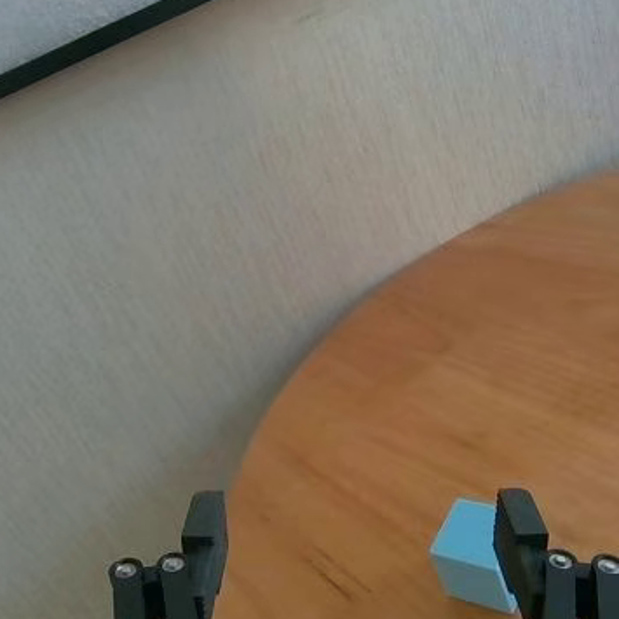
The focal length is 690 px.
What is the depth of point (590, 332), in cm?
40.5
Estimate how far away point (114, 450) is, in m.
0.533
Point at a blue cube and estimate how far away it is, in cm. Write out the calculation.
Location: (462, 557)
Edges: (455, 500), (479, 604)
Span in the image = √((479 - 455)² + (604 - 500)²) = 107 px
True span ≈ 4.3 cm
Depth = focal length × true span / span in the image = 690 × 4.3 / 107 = 27.7 cm
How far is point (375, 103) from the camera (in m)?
0.503
